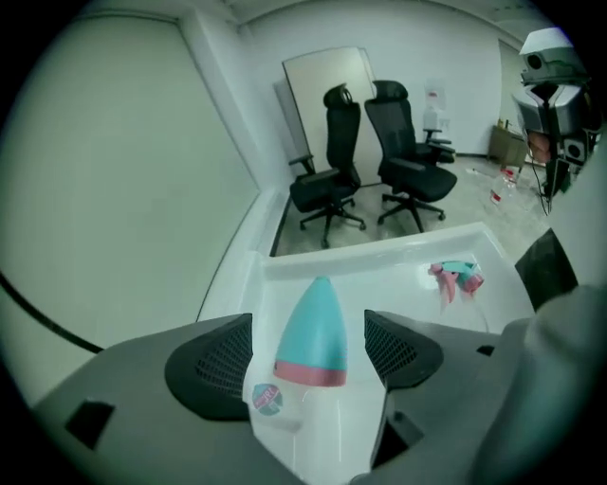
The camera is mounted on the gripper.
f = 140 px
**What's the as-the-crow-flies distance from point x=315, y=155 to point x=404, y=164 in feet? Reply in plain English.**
The estimated distance from point x=404, y=164 to point x=315, y=155 is 4.2 ft.

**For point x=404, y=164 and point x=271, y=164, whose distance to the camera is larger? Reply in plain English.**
Of point x=404, y=164 and point x=271, y=164, the one with the larger depth is point x=271, y=164.

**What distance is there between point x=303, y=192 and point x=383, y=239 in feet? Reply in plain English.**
The direct distance between point x=303, y=192 and point x=383, y=239 works out to 2.8 ft.

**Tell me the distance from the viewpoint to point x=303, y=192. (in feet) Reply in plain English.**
The depth of point x=303, y=192 is 4.0 ft.

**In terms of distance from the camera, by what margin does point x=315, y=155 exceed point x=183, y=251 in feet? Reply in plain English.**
The difference in camera distance, point x=315, y=155 minus point x=183, y=251, is 3.3 ft.

